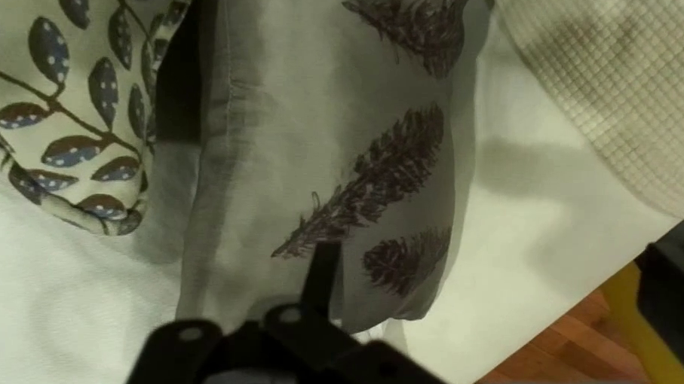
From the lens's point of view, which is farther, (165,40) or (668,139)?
(668,139)

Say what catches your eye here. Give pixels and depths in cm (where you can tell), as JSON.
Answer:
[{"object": "beige cover", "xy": [680, 57], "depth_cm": 34.7}, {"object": "armrest", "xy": [507, 269], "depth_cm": 43.1}, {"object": "white sofa", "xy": [10, 328], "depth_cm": 26.4}, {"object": "sprig-printed grey pillow", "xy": [333, 125], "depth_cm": 25.6}, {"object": "leaf-patterned cushion", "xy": [41, 73], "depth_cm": 19.4}, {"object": "yellow post", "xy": [630, 318]}]

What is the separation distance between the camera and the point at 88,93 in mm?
205

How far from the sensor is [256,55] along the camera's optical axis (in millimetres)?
254

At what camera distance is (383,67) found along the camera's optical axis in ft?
0.900

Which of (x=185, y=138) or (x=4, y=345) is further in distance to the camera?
(x=185, y=138)

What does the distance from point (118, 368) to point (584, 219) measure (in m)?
0.324

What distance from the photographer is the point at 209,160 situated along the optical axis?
0.261 meters

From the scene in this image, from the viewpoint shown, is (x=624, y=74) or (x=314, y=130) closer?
(x=314, y=130)

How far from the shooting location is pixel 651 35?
352 millimetres

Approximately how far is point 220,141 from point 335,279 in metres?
0.139

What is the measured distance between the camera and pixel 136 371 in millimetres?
100

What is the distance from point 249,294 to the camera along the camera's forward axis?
0.242 meters

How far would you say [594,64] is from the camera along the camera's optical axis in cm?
37.1

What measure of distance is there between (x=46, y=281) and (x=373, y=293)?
156 millimetres

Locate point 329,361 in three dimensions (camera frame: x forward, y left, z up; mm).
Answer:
(94, 2, -29)

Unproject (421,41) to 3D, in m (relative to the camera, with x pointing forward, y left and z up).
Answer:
(0.310, -0.045, 0.085)

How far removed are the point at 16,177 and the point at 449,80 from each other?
0.251m
